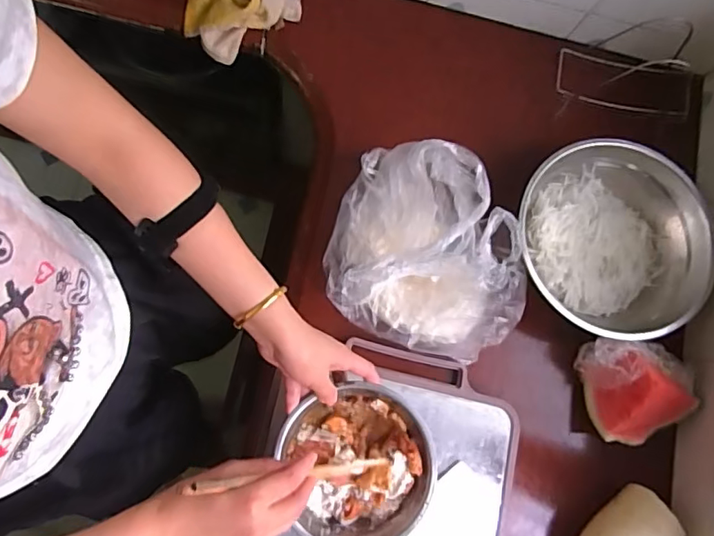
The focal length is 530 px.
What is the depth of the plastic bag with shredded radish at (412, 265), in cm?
59.4
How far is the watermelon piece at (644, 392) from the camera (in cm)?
58.9
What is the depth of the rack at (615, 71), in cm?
65.9
